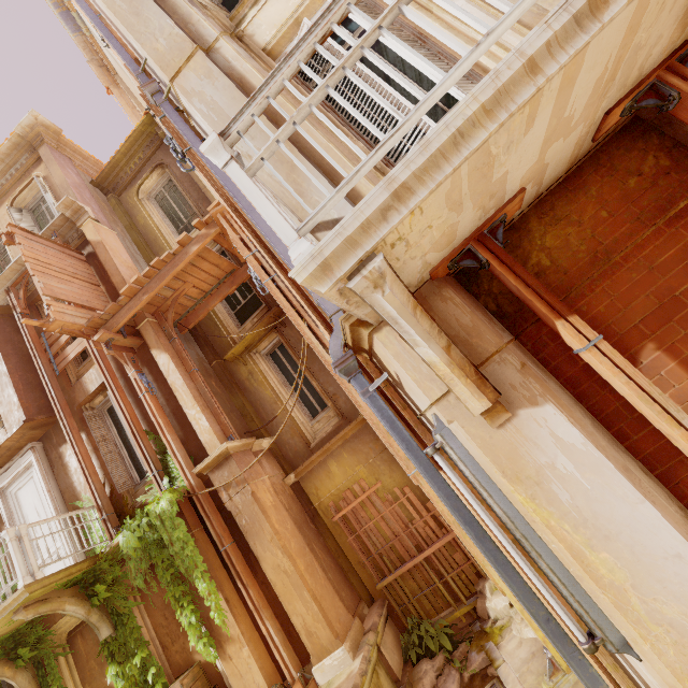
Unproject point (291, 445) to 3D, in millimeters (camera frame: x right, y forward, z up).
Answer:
(-1361, 8977, -2651)

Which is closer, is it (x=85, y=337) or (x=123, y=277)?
(x=85, y=337)

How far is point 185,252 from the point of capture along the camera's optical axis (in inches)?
306

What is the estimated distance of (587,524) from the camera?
2.15m

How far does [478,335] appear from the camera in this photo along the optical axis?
2.48 m

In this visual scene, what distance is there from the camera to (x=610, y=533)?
82.7 inches

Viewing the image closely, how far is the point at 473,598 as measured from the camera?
6.87m

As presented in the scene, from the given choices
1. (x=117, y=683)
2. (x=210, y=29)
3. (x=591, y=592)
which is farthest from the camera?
(x=117, y=683)

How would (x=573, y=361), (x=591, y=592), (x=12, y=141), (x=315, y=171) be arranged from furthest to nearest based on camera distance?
(x=12, y=141) > (x=315, y=171) > (x=573, y=361) > (x=591, y=592)

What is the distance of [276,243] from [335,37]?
269 centimetres

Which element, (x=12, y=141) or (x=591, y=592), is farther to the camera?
(x=12, y=141)

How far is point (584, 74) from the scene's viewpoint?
5.46ft

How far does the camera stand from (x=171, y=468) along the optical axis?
7.69 meters

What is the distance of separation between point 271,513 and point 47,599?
452cm

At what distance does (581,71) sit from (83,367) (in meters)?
11.7

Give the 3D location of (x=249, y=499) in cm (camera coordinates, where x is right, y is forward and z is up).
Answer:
(-188, 688, -311)

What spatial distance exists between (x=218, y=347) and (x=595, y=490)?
9576mm

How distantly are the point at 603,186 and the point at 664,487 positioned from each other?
222cm

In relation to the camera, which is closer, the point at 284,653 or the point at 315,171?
the point at 315,171

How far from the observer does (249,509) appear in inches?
270

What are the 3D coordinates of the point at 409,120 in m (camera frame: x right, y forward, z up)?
(0.32, 1.71, 1.11)

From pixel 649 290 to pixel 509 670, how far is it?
5.96 metres

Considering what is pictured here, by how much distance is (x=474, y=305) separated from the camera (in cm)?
269
